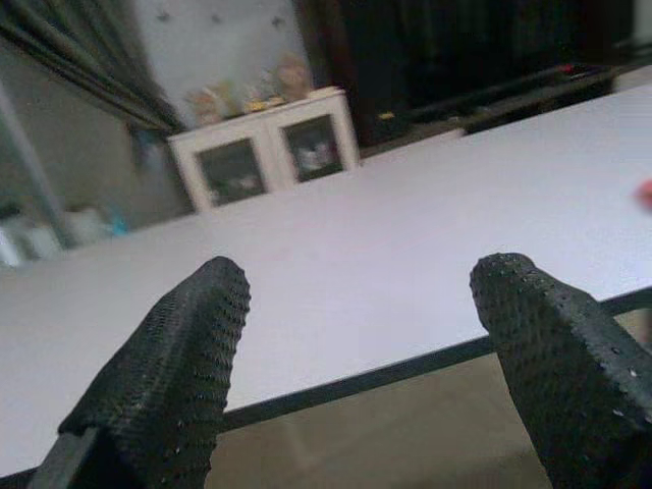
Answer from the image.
Out of the spot at (210,328) and the spot at (484,292), which is closer in? -> The spot at (210,328).
Is the spot at (387,376) out past 14 cm from the camera? -> Yes.
Say which is nearer to the lens: the spot at (550,416) or the spot at (310,382). -> The spot at (550,416).
How much is the distance from the spot at (550,416) to the spot at (310,382)? -> About 24.9 cm.
I'd like the distance from the camera to the spot at (601,376). -> About 6.0 cm.
Need depth of the spot at (180,322) from the camera. -> About 7.1 cm.
